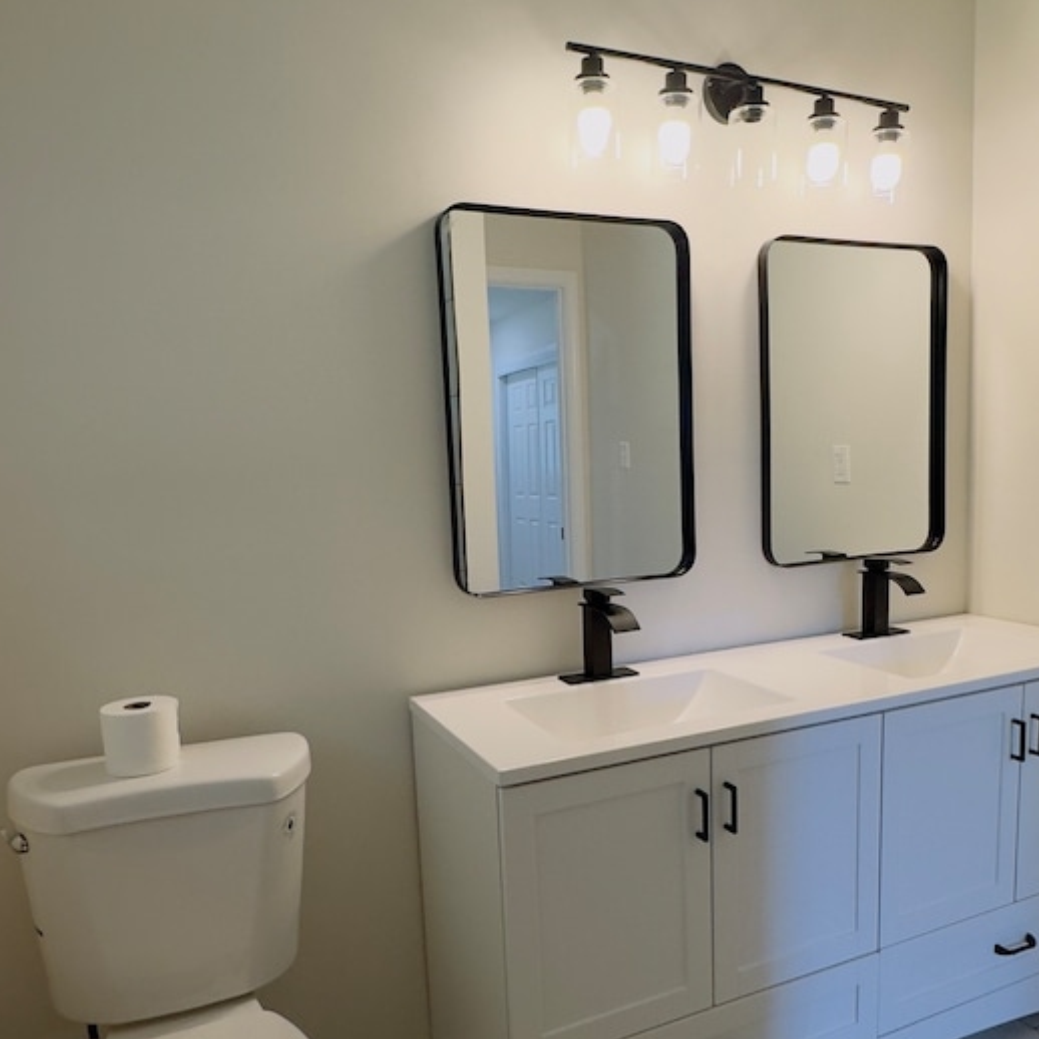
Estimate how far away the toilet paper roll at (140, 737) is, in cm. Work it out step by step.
Opposite edges: (140, 697), (140, 778)
Physical size ≈ 12.7 cm
Apparent size = 778 − 697 = 81 px
Focal length ≈ 920 px
Distance from the camera = focal length × physical size / apparent size = 920 × 12.7 / 81 = 144.2 cm
